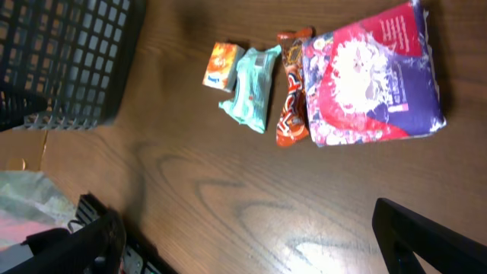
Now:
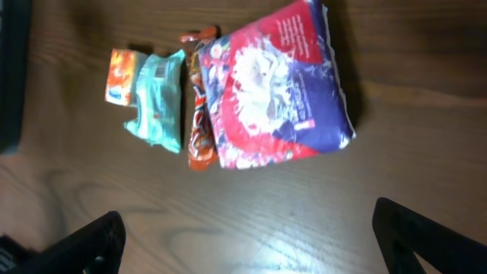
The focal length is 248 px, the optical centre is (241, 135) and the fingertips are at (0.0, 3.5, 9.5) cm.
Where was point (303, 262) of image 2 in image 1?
[372, 243]
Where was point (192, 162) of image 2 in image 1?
[279, 138]
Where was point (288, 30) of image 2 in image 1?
[390, 28]
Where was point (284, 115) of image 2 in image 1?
[380, 98]
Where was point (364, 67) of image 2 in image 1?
[456, 67]
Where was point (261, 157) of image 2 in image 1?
[351, 134]
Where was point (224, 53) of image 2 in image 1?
[326, 46]
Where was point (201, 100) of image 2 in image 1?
[294, 87]
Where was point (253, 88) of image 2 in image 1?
[353, 75]
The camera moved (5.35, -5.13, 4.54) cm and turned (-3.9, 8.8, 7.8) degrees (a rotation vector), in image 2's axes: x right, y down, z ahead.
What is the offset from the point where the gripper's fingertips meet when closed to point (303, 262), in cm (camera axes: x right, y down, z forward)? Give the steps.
In image 1: (372, 243)
Lens distortion: small
Corrected for the turn = (372, 243) rotated by (3.9, -8.8, -7.8) degrees = (335, 203)
Shift in y = 203 - 262 = -59 px
Pixels from centre = 203 - 135 = 68 px
Depth = (focal length · move down - pixels from centre · move ahead) / shift = (248 · (-5.13) - 68 · 4.54) / (-59) = (-1272.24 - 308.72) / (-59) = -1580.96 / (-59) = 26.8 cm
Right of the camera = (x - centre x) · depth / focal length = (303 - 241) · 26.8 / 248 = 6.7 cm
Down from the camera = (y - centre y) · depth / focal length = (262 - 135) · 26.8 / 248 = 13.7 cm
From the fingertips = (right, down, depth) - fingertips = (6.7, 13.7, 26.8) - (0.0, 3.5, 9.5) = (6.7, 10.2, 17.3) cm
If I closed now, would that point be between the fingertips? no
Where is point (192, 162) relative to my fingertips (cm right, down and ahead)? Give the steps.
In image 1: (279, 138)
Lens distortion: small
Corrected for the turn = (279, 138) rotated by (3.9, -8.8, -7.8) degrees = (240, 119)
Shift in x = 240 - 192 = 48 px
Pixels from centre = 240 - 241 = -1 px
Depth = (focal length · move right - pixels from centre · move ahead) / shift = (248 · 5.35 - (-1) · 4.54) / 48 = (1326.8 - (-4.54)) / 48 = 1331.34 / 48 = 27.7 cm
Right of the camera = (x - centre x) · depth / focal length = (192 - 241) · 27.7 / 248 = -5.5 cm
Down from the camera = (y - centre y) · depth / focal length = (162 - 135) · 27.7 / 248 = 3.0 cm
From the fingertips = (right, down, depth) - fingertips = (-5.5, 3.0, 27.7) - (0.0, 3.5, 9.5) = (-5.5, -0.5, 18.2) cm
If I closed now, would that point be between the fingertips? no
